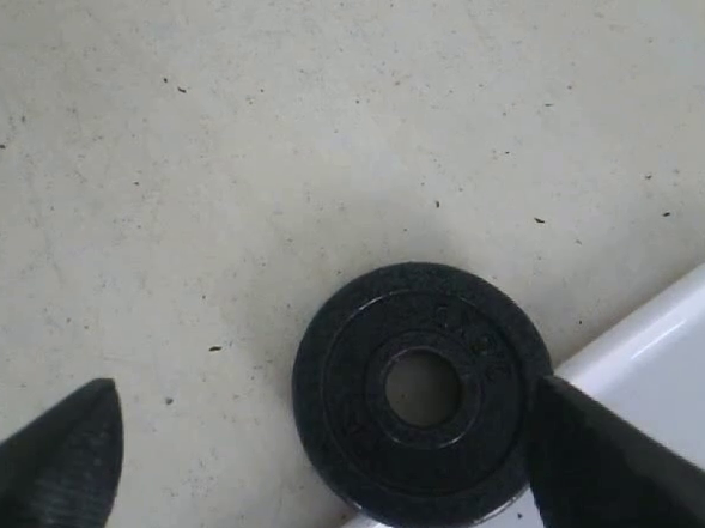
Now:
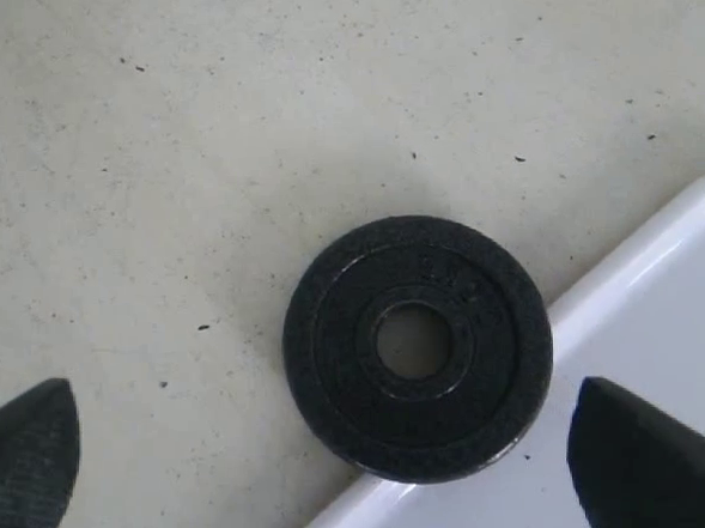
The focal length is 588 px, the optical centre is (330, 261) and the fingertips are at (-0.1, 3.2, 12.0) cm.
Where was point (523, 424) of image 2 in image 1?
[522, 483]
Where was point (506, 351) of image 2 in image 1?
[512, 408]
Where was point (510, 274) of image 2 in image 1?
[522, 332]
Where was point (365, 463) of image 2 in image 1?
[363, 505]
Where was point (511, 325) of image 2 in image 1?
[519, 383]
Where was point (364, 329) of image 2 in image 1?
[374, 370]
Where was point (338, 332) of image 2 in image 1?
[348, 369]
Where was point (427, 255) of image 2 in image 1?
[443, 304]
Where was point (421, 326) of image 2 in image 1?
[430, 373]
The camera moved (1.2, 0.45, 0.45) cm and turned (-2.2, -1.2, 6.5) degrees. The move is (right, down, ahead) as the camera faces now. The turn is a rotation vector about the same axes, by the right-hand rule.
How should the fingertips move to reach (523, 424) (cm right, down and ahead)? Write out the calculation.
Same point in image 1: (522, 483)
Lens distortion: small
With the camera's turn undone = (522, 483) rotated by (2.2, 1.2, -6.5) degrees = (556, 436)
Disparity in x = 556 − 523 = 33 px
Pixels from centre = 556 − 330 = 226 px
Depth = (focal length × move right − pixels from centre × move ahead) ÷ disparity = (588 × 1.2 − 226 × 0.45) ÷ 33 = (705.6 − 101.7) ÷ 33 = 603.9 ÷ 33 = 18.3 cm
Right of the camera = (x − centre x) × depth ÷ focal length = (523 − 330) × 18.3 ÷ 588 = 6.0 cm
Down from the camera = (y − centre y) × depth ÷ focal length = (424 − 261) × 18.3 ÷ 588 = 5.1 cm
From the fingertips = (right, down, depth) − fingertips = (6.0, 5.1, 18.3) − (-0.1, 3.2, 12.0) = (6.1, 1.9, 6.3) cm
Between the fingers? no
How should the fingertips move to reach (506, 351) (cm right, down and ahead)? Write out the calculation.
Same point in image 1: (512, 408)
Lens distortion: small
With the camera's turn undone = (512, 408) rotated by (2.2, 1.2, -6.5) degrees = (538, 363)
Disparity in x = 538 − 506 = 32 px
Pixels from centre = 538 − 330 = 208 px
Depth = (focal length × move right − pixels from centre × move ahead) ÷ disparity = (588 × 1.2 − 208 × 0.45) ÷ 32 = (705.6 − 93.6) ÷ 32 = 612 ÷ 32 = 19.1 cm
Right of the camera = (x − centre x) × depth ÷ focal length = (506 − 330) × 19.1 ÷ 588 = 5.7 cm
Down from the camera = (y − centre y) × depth ÷ focal length = (351 − 261) × 19.1 ÷ 588 = 2.9 cm
From the fingertips = (right, down, depth) − fingertips = (5.7, 2.9, 19.1) − (-0.1, 3.2, 12.0) = (5.8, -0.3, 7.1) cm
Between the fingers? no
